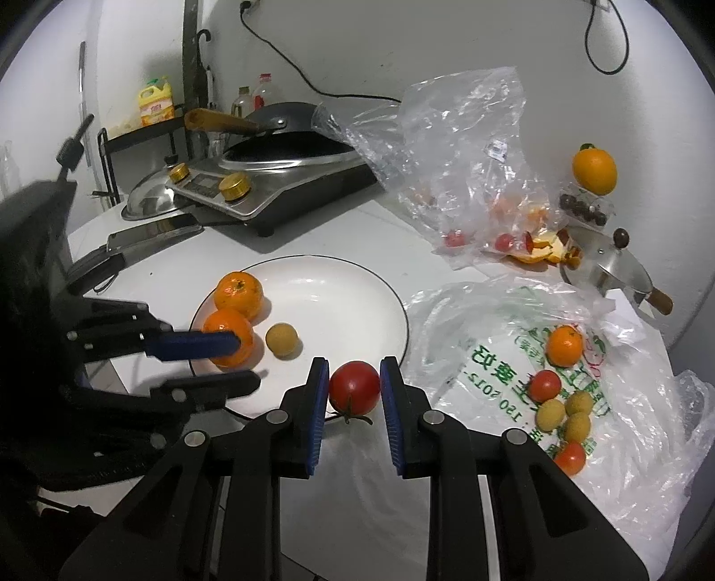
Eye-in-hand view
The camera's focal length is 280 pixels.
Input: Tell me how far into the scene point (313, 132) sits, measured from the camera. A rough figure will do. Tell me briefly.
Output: Looks like 46 cm.
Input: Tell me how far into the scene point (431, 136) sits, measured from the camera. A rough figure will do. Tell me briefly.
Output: Looks like 30 cm.
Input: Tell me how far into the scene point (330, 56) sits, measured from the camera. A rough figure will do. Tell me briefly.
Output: Looks like 54 cm.
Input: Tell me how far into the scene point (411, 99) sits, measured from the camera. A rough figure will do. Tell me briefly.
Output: Looks like 27 cm.
